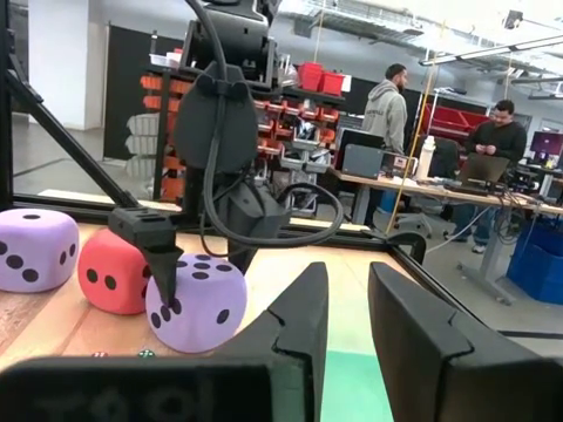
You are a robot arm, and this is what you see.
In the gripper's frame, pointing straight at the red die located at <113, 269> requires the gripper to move down.
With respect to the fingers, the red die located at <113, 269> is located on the left.
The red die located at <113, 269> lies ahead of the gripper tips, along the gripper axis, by 0.274 meters.
